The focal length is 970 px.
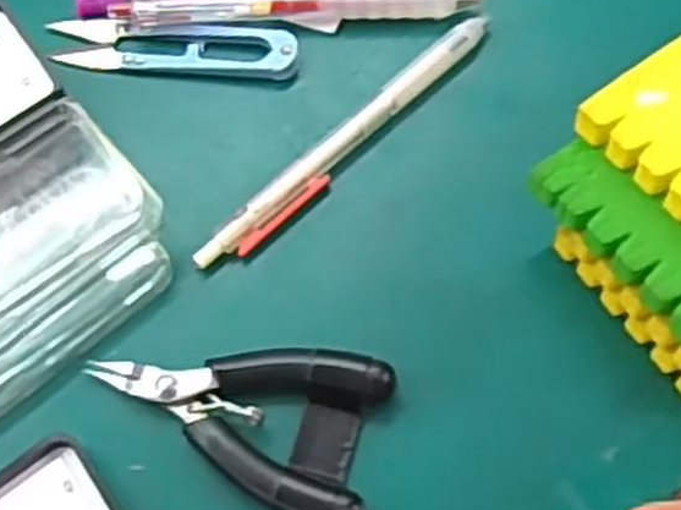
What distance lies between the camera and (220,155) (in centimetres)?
36.2

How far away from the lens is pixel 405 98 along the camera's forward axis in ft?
1.18

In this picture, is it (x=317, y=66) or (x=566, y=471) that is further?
(x=317, y=66)

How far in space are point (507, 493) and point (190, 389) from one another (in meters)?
0.10

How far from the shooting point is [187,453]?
31.4cm

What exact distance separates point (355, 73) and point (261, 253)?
0.08 meters

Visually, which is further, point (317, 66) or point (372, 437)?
point (317, 66)

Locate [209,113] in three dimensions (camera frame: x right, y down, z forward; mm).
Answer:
(-50, -54, 366)

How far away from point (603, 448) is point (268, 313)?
0.366 ft

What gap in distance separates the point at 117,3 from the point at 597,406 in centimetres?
22.7

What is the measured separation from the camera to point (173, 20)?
373mm

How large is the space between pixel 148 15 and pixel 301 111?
2.85 inches

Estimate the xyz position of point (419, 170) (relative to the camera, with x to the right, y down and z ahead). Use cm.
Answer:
(2.8, -3.0, 35.3)

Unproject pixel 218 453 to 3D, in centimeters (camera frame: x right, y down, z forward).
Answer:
(-3.9, 6.3, 31.3)

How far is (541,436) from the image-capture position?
1.050 feet

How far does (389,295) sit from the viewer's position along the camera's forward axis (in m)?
0.34

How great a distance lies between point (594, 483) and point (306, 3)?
0.639 feet

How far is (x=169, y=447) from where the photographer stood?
0.32 meters

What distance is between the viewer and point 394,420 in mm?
322

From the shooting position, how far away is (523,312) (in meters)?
0.33
